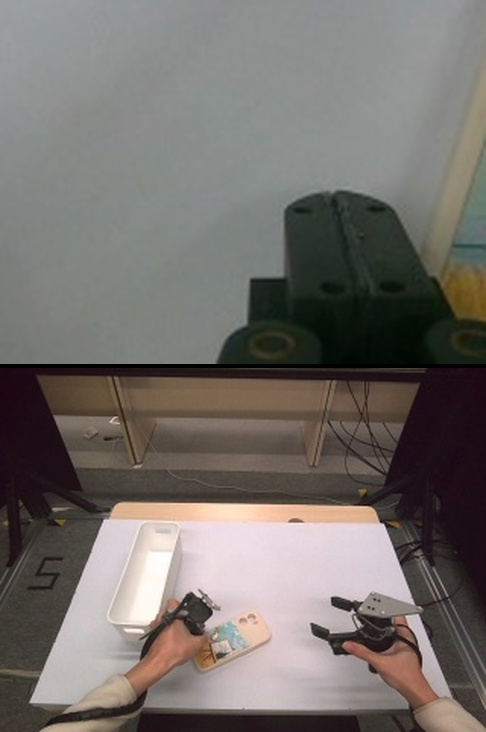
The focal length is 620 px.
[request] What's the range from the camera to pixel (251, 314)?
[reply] about 8.5 cm
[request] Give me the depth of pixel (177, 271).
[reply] about 12.1 cm
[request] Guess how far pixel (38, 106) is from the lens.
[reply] about 13.5 cm
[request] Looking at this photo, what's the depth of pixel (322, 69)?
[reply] about 11.9 cm
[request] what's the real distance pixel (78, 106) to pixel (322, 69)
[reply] about 5.2 cm
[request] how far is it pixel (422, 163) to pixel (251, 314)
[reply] about 4.5 cm
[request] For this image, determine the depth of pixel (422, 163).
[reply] about 10.9 cm
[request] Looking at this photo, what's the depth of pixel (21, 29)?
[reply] about 13.9 cm
